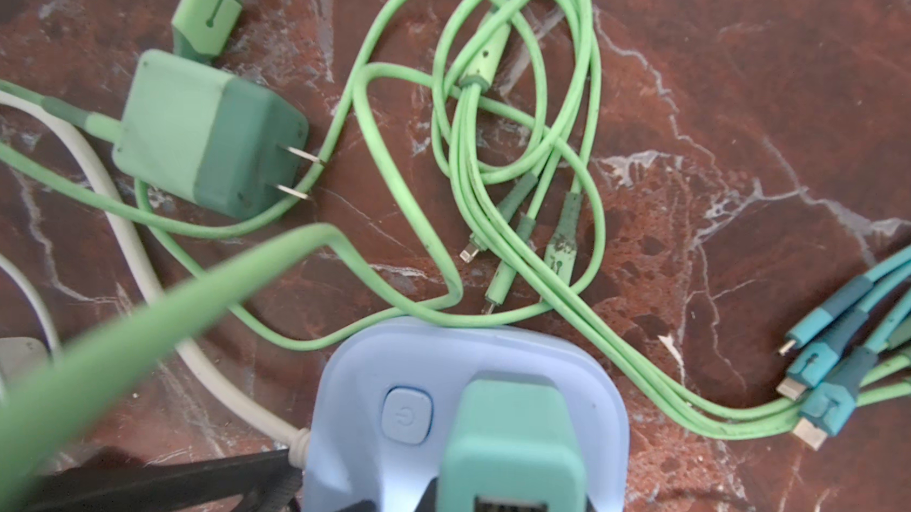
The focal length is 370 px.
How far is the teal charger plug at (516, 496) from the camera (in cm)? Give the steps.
Physical size ≈ 2.6 cm
Opposite edges: (437, 491), (586, 502)
Size in the image = √((586 − 437)² + (502 − 491)²) = 149 px
Distance = focal length × physical size ÷ size in the image = 370 × 2.6 ÷ 149 = 6.5 cm
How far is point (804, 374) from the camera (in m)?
0.128
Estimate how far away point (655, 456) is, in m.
0.138
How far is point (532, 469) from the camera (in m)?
0.062
